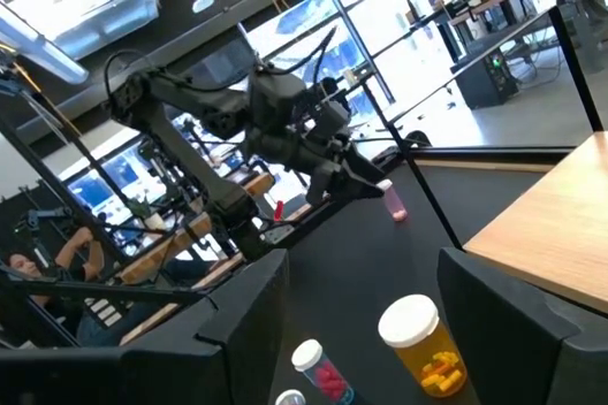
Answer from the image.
> If you set aside whichever of the pink bottle at <393, 203> and the white cap at <409, 321> is farther from the camera, is the white cap at <409, 321> what remains?
(1) yes (2) no
1
> Using a heat-style depth colormap where near is light and far is dark, would the pink bottle at <393, 203> or the white cap at <409, 321> be the darker patch? Select the white cap at <409, 321> or the pink bottle at <393, 203>.
(1) the pink bottle (2) the white cap
1
